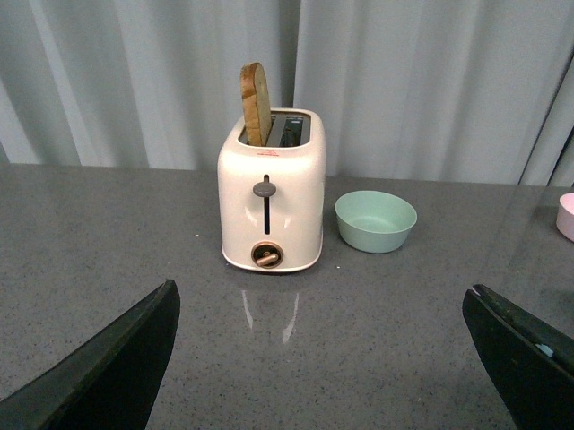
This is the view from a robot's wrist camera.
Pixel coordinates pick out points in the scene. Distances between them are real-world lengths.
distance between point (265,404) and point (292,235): 18 centimeters
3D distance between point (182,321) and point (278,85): 43 centimeters
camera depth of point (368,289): 45 centimeters
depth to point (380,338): 39 centimeters
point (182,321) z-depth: 40 centimeters
